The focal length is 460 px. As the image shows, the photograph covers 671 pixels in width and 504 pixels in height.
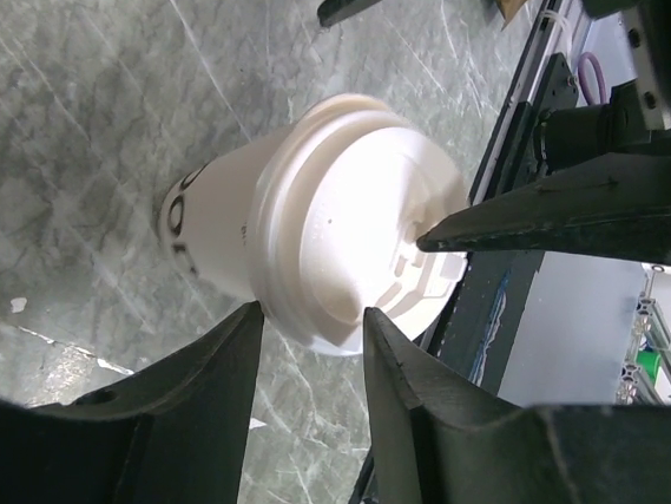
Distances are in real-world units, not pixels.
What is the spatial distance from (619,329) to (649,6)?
2.370 feet

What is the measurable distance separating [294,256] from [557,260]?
49.3 centimetres

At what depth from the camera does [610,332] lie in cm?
69.9

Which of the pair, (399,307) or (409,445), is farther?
(399,307)

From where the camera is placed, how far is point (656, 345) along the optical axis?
849 millimetres

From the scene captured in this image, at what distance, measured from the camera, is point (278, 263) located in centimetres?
13.7

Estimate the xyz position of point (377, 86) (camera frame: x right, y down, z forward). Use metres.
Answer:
(0.030, -0.117, 0.329)

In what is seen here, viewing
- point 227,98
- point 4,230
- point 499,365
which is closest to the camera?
point 4,230

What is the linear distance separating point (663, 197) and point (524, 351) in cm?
42.1

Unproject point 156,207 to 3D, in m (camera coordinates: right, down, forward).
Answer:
(-0.089, -0.022, 0.227)

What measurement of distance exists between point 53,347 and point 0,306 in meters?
0.028

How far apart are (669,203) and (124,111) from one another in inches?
8.42

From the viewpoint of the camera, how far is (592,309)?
0.640 meters

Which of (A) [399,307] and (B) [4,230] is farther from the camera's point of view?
(B) [4,230]

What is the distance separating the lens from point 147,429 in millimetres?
57

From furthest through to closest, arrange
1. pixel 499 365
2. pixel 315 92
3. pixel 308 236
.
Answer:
pixel 499 365, pixel 315 92, pixel 308 236

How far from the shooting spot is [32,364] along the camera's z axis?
0.638 ft

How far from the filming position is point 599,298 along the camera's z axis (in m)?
0.656

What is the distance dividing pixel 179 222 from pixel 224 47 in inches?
4.04

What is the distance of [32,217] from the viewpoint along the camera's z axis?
192 millimetres

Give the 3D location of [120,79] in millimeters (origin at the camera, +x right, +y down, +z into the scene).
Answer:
(-100, -80, 213)

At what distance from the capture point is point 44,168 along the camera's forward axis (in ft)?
0.637

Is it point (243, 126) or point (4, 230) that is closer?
point (4, 230)
